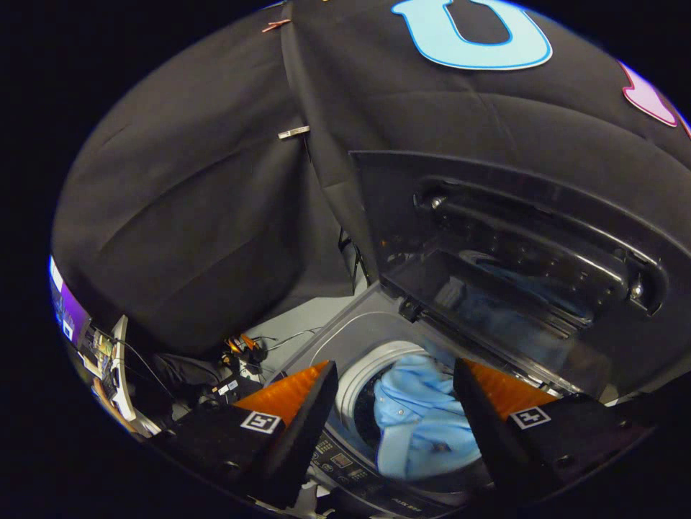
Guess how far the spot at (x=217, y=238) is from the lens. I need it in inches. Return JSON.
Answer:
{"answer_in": 31.0}
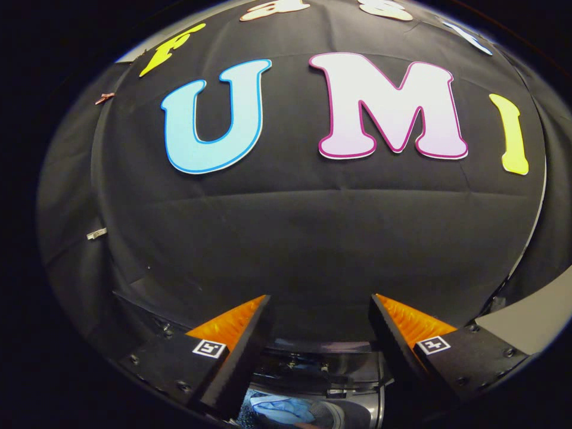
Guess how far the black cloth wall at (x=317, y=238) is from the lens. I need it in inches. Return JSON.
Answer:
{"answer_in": 17.8}
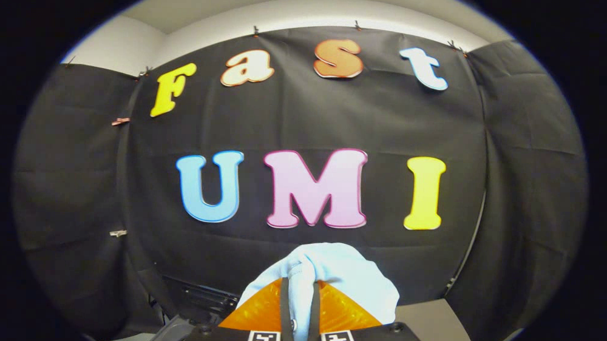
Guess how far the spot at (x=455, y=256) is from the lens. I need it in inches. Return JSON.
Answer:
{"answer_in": 22.9}
